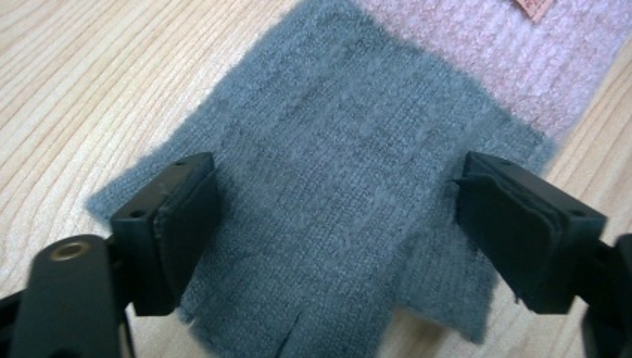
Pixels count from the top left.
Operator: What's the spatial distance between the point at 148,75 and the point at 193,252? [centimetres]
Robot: I'd say 7.9 centimetres.
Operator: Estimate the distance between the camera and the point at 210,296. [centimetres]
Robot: The camera is 9.3 centimetres from the point at 210,296.
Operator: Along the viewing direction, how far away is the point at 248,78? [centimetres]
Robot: I'd estimate 11.1 centimetres.
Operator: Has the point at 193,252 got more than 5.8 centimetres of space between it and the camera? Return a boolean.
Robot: True
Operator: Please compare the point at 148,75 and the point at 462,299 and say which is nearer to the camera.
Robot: The point at 462,299 is closer.
